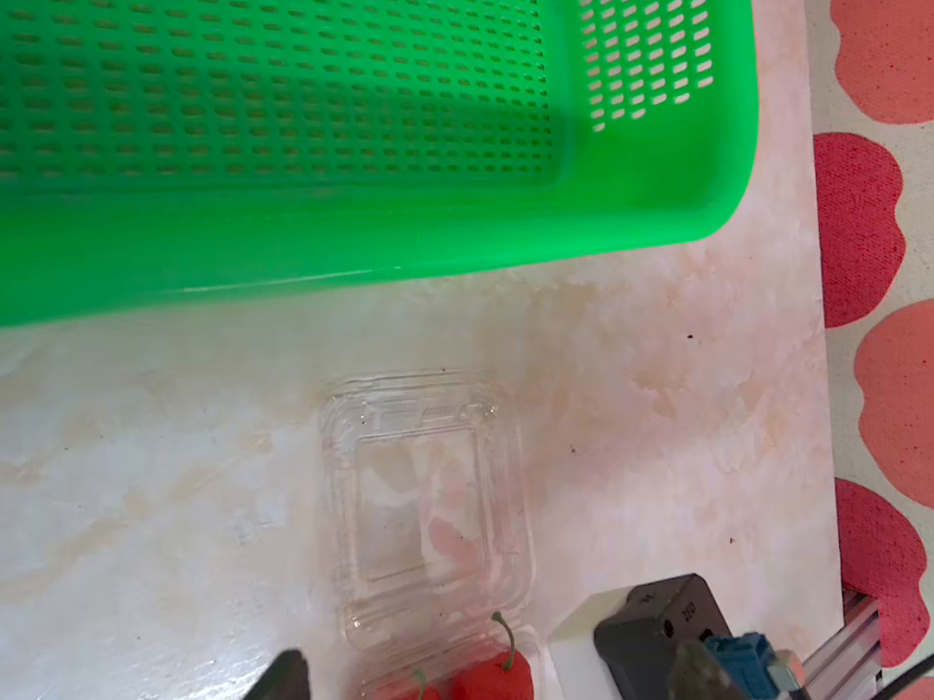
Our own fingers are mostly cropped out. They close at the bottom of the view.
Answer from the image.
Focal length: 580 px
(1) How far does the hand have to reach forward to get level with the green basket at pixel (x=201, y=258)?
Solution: 6.5cm
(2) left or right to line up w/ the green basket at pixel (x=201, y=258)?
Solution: Left
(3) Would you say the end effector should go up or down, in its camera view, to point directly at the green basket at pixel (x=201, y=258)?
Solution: Up
